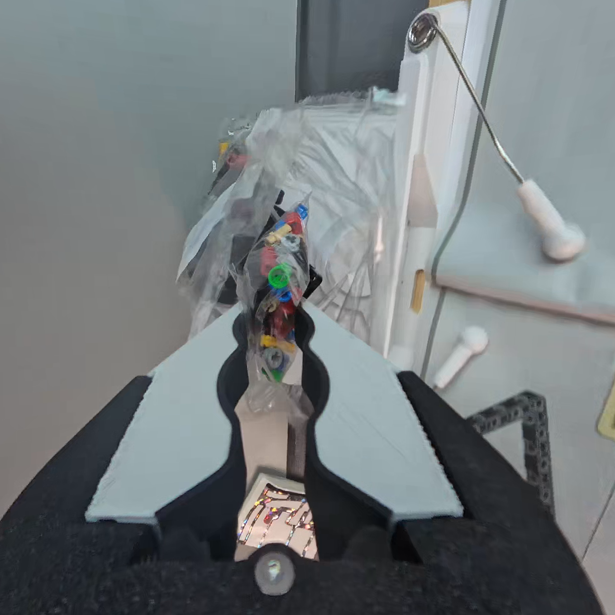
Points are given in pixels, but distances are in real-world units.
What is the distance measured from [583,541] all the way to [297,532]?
314mm

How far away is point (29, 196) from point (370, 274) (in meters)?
0.25

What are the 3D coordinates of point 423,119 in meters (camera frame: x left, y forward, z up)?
(-0.043, 0.150, 0.070)

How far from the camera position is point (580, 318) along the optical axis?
0.404 feet

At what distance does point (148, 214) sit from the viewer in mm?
277

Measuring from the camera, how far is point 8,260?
0.25 metres

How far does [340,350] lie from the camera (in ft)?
0.34

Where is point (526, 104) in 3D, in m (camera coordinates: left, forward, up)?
(-0.072, 0.135, 0.067)

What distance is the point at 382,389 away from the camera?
0.297 feet

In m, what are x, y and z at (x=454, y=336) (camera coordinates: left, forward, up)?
(-0.058, 0.153, -0.013)

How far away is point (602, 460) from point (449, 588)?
0.323ft

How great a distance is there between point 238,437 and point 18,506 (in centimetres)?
4.0

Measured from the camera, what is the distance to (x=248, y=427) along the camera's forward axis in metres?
0.34

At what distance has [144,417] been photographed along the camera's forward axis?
0.253 feet

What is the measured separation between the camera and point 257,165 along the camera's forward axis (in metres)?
0.22

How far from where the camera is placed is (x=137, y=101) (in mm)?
261
